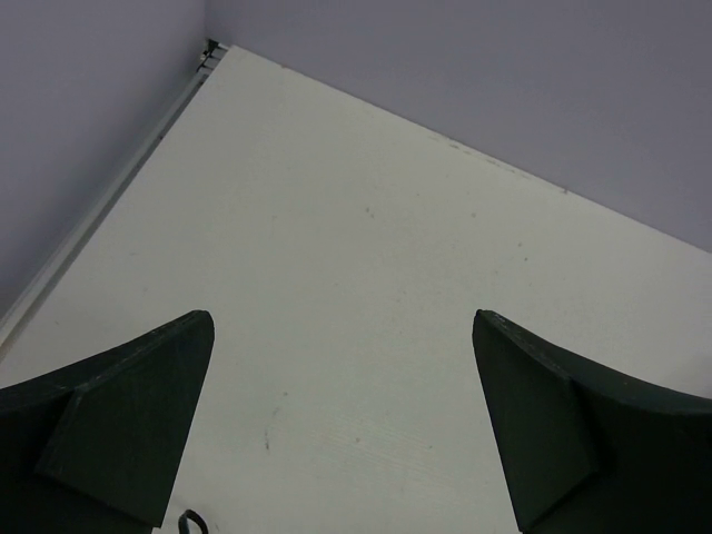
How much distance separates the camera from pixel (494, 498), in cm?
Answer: 48.4
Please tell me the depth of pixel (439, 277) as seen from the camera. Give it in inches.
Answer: 24.2
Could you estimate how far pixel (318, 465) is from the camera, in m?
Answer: 0.444
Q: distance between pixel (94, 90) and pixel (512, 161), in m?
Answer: 0.648
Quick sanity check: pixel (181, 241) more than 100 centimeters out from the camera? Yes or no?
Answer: No.
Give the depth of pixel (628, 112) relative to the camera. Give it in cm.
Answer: 66.5
